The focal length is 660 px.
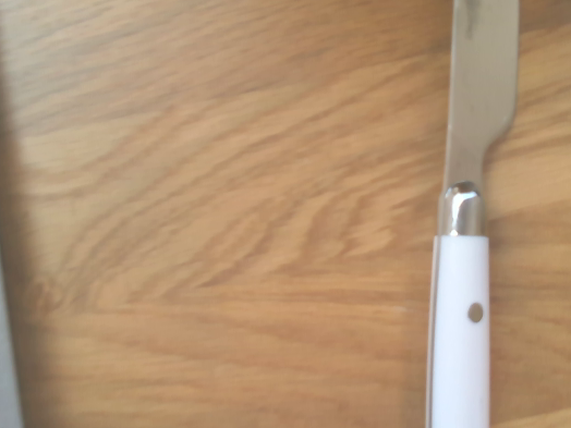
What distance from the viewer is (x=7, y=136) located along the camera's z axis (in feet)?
0.654

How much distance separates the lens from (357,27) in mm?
197

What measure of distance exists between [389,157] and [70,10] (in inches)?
4.13

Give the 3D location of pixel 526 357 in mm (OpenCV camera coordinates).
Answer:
(70, 42, 192)

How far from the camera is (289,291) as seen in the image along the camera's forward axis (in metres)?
0.195

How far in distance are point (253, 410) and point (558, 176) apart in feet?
0.370

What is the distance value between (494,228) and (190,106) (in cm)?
9.7

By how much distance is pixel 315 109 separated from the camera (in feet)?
0.646

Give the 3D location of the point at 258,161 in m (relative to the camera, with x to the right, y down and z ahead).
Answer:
(-0.008, -0.016, 0.197)

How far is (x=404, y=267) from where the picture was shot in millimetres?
194

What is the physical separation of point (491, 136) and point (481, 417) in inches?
3.15

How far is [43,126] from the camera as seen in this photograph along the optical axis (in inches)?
7.84

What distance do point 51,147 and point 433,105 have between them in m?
0.114

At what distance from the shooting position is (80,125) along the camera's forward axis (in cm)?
19.9

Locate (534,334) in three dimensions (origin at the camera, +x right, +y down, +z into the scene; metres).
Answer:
(0.073, 0.035, 0.192)

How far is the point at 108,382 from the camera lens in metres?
0.196

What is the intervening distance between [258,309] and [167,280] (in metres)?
0.028

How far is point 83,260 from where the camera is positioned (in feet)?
0.647
